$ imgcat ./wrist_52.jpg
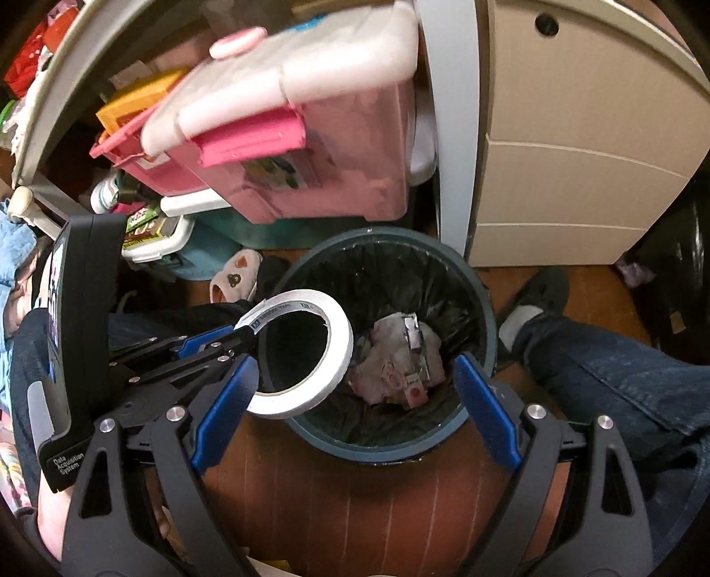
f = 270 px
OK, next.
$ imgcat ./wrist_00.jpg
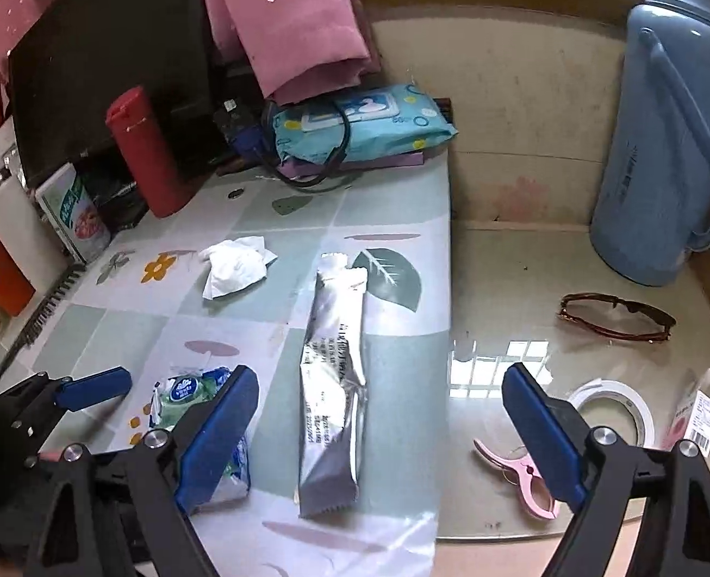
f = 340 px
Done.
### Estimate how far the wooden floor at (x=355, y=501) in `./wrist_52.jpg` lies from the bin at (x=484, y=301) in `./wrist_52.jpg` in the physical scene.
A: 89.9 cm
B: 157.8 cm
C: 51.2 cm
C

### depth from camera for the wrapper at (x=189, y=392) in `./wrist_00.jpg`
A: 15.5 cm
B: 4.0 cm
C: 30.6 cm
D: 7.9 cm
A

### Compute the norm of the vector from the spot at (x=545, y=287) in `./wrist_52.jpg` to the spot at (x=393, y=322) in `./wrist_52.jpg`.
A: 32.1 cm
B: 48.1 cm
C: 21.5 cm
A

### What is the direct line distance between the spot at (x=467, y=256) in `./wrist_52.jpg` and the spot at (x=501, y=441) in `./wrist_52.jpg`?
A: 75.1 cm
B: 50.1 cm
B

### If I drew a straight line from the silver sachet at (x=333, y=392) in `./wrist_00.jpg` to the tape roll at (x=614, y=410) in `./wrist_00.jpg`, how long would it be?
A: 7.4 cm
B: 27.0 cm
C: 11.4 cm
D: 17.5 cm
B

